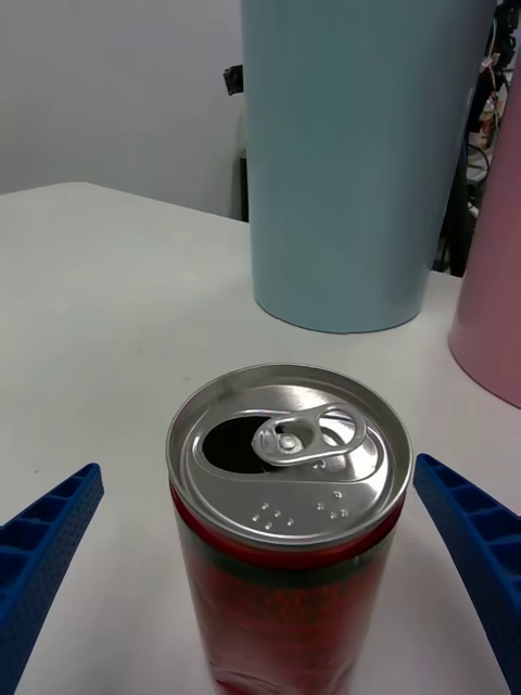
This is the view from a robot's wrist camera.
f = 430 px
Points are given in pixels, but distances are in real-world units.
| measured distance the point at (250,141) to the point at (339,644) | 29.1 centimetres |
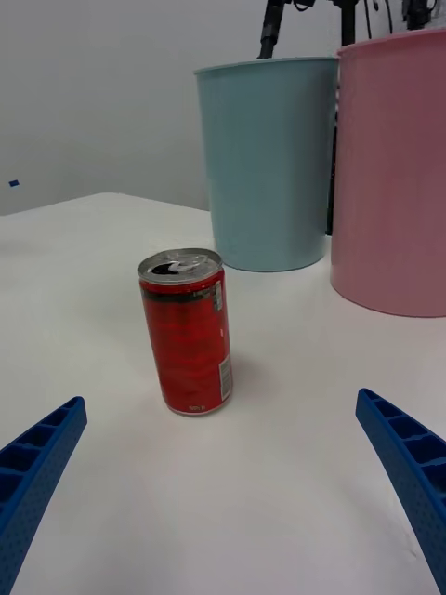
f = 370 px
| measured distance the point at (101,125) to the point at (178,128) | 39.0 centimetres |
